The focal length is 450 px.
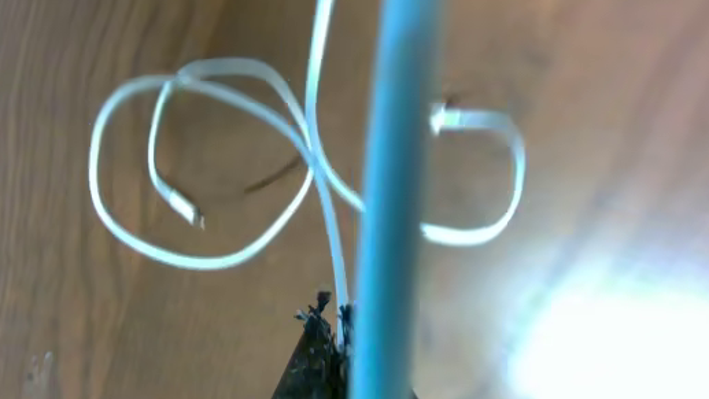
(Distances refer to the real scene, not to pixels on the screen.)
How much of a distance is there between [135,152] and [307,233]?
0.12 metres

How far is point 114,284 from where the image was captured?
27.8 centimetres

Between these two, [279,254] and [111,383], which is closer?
[279,254]

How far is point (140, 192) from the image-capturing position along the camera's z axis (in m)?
0.27

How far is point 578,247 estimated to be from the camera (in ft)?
0.79

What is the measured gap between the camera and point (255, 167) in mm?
260

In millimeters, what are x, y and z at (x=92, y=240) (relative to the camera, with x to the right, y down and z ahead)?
(-170, 27, 278)

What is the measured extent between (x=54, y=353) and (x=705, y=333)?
0.39 m

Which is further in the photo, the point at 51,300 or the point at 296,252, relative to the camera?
the point at 51,300

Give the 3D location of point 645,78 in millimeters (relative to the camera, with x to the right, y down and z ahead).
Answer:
(147, -61, 231)

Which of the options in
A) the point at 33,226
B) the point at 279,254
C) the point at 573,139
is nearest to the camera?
the point at 573,139

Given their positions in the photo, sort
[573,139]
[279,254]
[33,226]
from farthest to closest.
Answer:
[33,226] > [279,254] > [573,139]

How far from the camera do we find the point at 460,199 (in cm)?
24.7

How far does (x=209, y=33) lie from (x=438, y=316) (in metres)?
0.21

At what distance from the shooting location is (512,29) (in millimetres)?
237

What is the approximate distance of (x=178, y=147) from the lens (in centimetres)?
26.5

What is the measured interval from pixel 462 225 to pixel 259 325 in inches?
5.26

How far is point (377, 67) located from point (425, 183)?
2.72 inches

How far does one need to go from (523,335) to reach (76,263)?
27.8cm

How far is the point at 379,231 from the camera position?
0.25m

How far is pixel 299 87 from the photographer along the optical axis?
25.3 centimetres

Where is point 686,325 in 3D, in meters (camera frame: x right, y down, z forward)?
(0.171, 0.065, 0.239)
